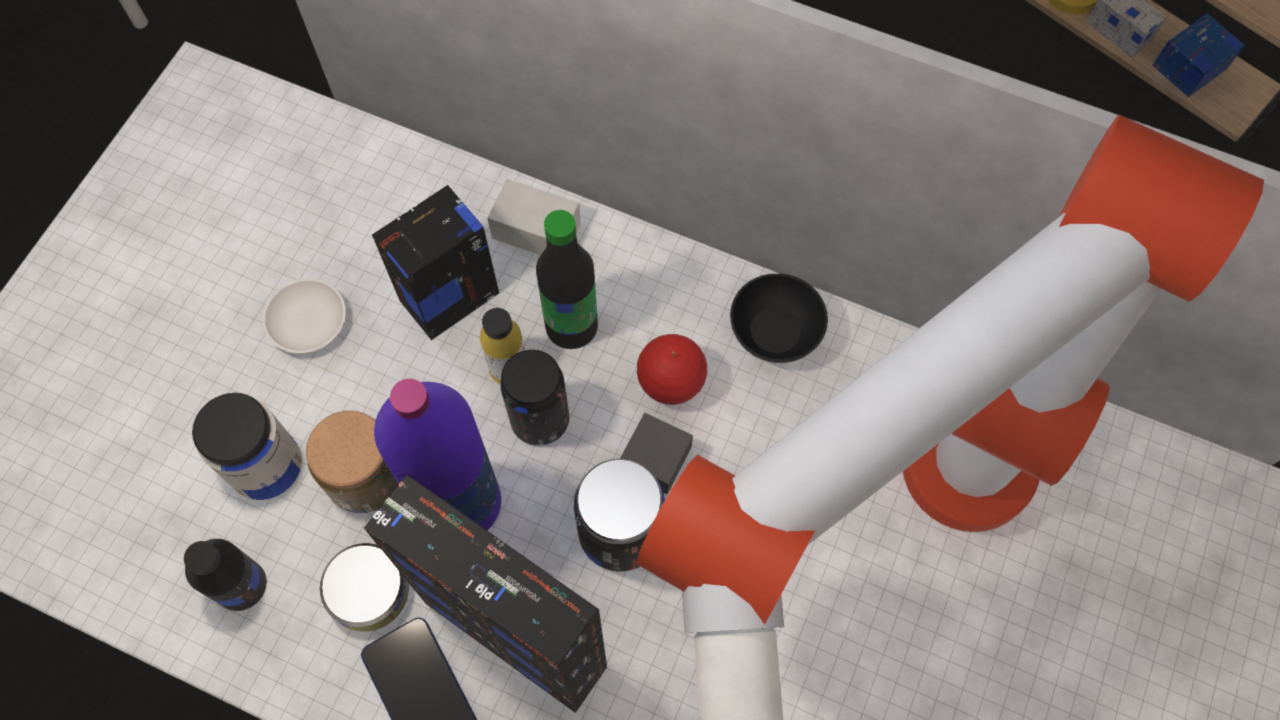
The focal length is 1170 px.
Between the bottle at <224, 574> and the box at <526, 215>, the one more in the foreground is the bottle.
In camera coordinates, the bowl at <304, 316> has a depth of 132 cm.
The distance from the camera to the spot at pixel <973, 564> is 122 cm.
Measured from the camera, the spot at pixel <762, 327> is 132 cm away.
